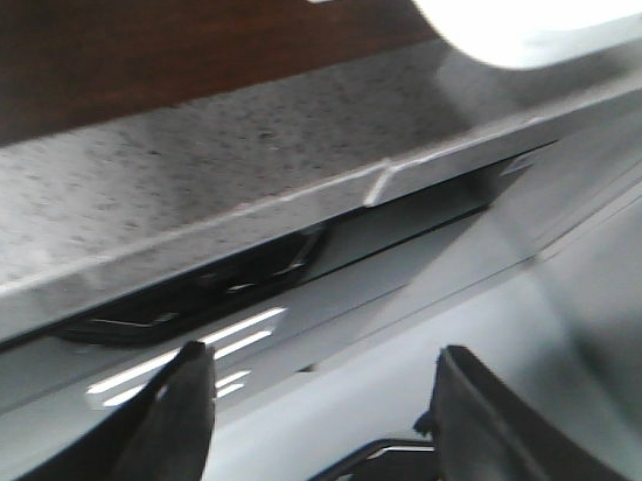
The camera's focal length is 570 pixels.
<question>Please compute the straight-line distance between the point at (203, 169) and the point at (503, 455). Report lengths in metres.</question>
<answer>0.190</answer>
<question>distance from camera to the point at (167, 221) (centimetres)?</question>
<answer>23.3</answer>
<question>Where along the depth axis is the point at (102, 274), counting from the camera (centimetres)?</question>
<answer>23.3</answer>
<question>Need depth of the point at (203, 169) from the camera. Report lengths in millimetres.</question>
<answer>245</answer>
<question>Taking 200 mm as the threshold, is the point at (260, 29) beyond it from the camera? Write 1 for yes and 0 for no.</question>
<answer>1</answer>
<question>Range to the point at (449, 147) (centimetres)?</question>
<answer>28.3</answer>
